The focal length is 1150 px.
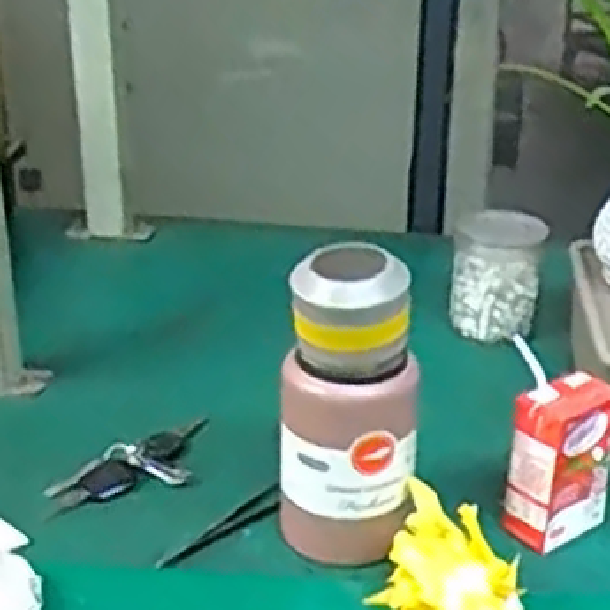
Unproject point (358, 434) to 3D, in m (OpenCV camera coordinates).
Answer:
(0.033, 0.081, 0.714)

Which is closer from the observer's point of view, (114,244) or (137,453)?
(137,453)

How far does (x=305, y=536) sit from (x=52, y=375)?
274 millimetres

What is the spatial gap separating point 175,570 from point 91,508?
3.40 inches

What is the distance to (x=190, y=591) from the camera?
0.715m

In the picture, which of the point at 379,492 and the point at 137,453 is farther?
the point at 137,453

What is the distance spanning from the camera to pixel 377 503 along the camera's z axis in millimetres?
724

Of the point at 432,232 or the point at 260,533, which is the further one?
the point at 432,232

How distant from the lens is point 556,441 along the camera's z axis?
2.391 feet

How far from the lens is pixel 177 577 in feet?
2.384

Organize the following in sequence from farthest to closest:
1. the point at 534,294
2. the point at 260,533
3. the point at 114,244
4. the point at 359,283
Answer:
the point at 114,244
the point at 534,294
the point at 260,533
the point at 359,283

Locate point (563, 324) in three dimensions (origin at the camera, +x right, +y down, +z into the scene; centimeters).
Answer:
(23.8, 1.8, 105.0)

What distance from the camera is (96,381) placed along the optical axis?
957 mm

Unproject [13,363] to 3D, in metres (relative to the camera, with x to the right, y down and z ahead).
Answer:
(-0.227, 0.046, 0.908)

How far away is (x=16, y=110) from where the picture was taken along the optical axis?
214.2cm

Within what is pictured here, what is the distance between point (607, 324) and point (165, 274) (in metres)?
0.462

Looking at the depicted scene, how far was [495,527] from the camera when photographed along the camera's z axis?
2.513 ft

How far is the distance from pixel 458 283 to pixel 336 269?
375 millimetres

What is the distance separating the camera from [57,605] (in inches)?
26.94

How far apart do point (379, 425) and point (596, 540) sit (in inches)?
7.38

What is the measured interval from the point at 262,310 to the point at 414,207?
0.244 m

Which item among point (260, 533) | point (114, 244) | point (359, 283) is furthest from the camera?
point (114, 244)

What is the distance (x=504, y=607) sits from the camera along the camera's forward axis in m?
0.618
